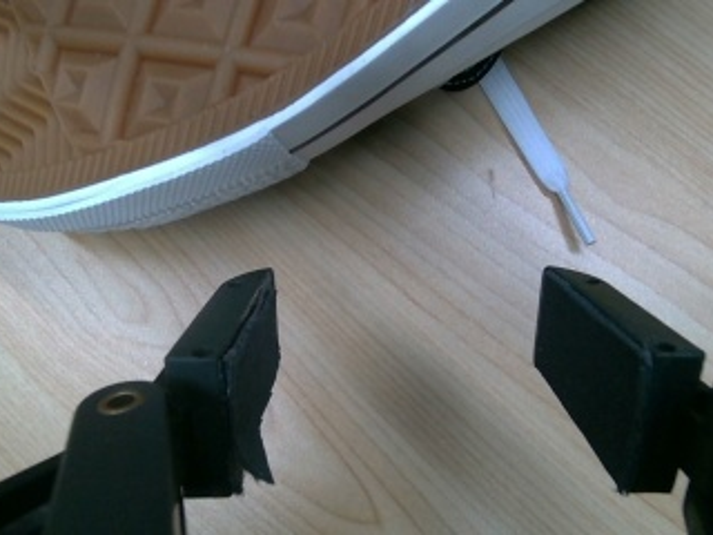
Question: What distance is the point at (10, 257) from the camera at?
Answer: ~15.2 cm

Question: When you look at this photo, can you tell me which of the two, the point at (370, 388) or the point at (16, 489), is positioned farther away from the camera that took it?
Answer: the point at (370, 388)

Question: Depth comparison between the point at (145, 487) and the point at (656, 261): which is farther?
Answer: the point at (656, 261)

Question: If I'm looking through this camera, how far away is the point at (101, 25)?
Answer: ~11.0 cm

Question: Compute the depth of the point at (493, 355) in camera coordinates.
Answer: ~14.4 cm

